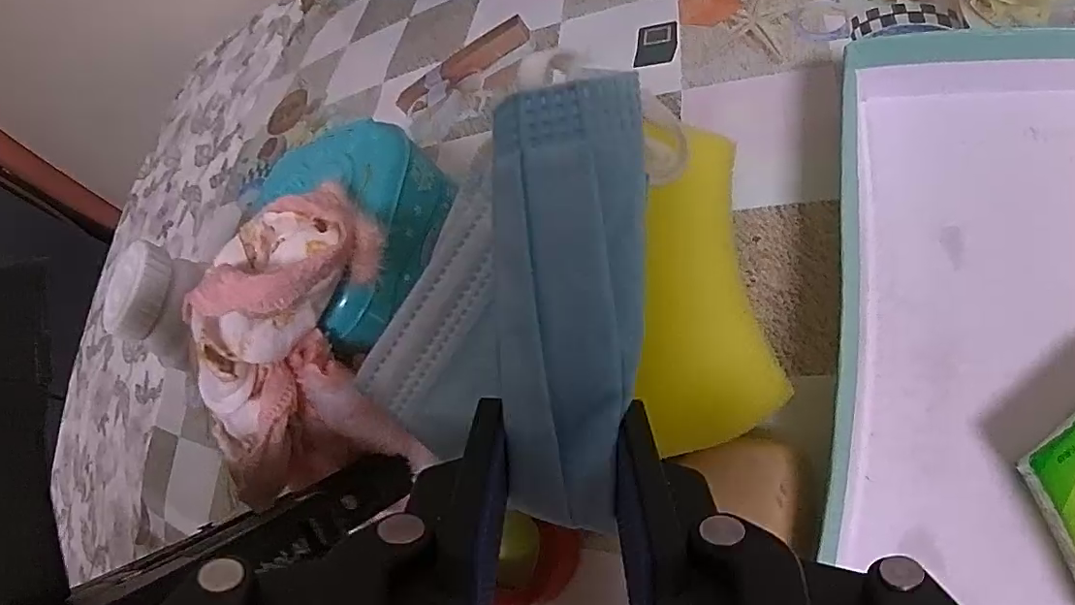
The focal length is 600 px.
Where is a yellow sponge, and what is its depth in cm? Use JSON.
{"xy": [711, 379], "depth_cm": 14.6}
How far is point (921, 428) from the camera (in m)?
0.15
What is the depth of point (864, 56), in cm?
17.8
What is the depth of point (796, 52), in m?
0.22
